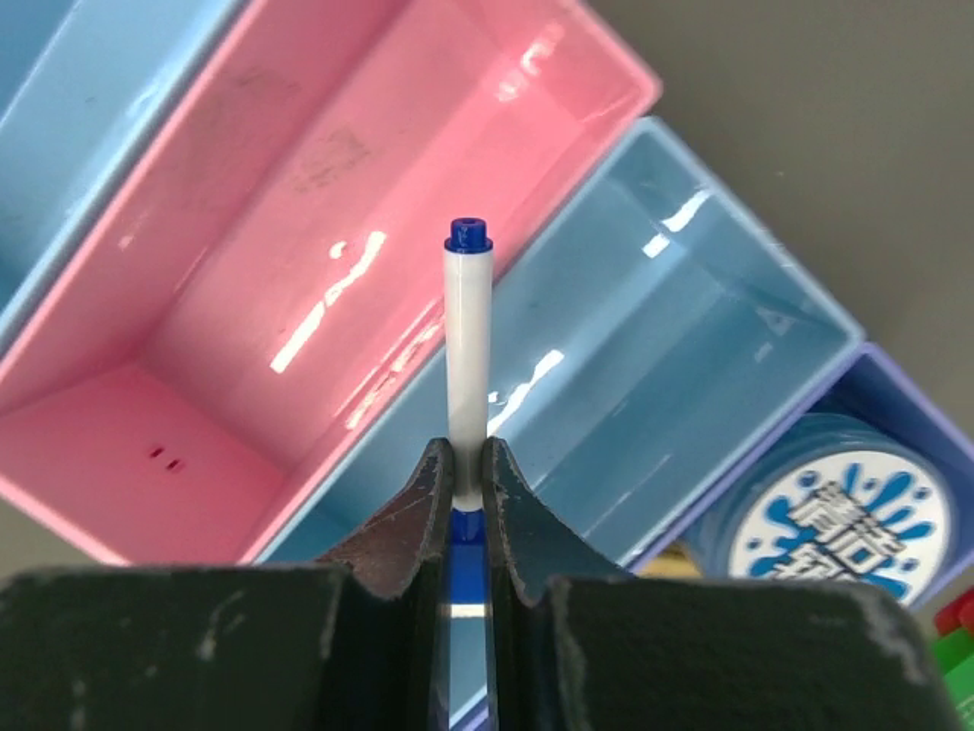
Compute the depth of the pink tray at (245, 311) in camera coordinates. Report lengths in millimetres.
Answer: The range from the camera to the pink tray at (245, 311) is 202 millimetres.
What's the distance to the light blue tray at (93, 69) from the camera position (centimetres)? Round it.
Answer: The light blue tray at (93, 69) sits 18 centimetres from the camera.
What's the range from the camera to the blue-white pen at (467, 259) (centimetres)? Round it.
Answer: Relative to the camera, the blue-white pen at (467, 259) sits at a depth of 12 centimetres.
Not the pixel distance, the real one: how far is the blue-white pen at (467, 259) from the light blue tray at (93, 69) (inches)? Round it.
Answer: The blue-white pen at (467, 259) and the light blue tray at (93, 69) sit about 6 inches from each other.
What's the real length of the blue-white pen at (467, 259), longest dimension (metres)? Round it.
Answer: Based on the photo, the length of the blue-white pen at (467, 259) is estimated at 0.06 metres.
